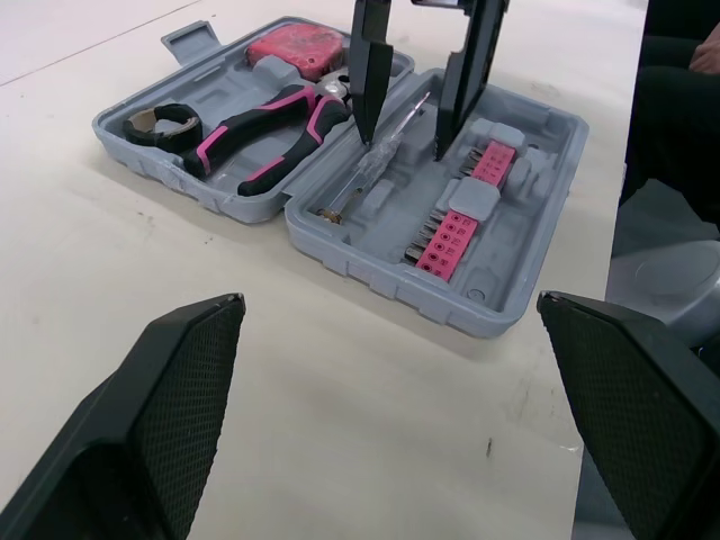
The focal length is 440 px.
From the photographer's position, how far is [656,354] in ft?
0.213

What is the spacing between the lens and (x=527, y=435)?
6.68 inches

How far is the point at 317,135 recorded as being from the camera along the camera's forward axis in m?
0.256

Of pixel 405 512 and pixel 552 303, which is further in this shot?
pixel 405 512

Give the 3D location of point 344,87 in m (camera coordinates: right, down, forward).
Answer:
(-0.008, -0.121, 0.294)

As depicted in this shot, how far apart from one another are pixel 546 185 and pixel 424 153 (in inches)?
2.86

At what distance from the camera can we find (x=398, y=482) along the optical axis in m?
0.156

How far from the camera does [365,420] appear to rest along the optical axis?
16.8cm

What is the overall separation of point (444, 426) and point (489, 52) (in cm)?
17.0

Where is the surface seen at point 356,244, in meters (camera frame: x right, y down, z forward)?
(-0.001, -0.011, 0.214)

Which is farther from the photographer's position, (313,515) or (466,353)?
(466,353)

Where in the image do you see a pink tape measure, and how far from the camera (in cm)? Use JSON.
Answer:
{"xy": [295, 47], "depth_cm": 31.7}

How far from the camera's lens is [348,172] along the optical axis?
24.1 centimetres

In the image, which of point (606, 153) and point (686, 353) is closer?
point (686, 353)

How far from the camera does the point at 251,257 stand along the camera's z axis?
0.701 ft

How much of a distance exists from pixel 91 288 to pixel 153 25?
290 millimetres

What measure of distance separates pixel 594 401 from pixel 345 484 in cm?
10.3

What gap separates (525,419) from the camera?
0.174 m
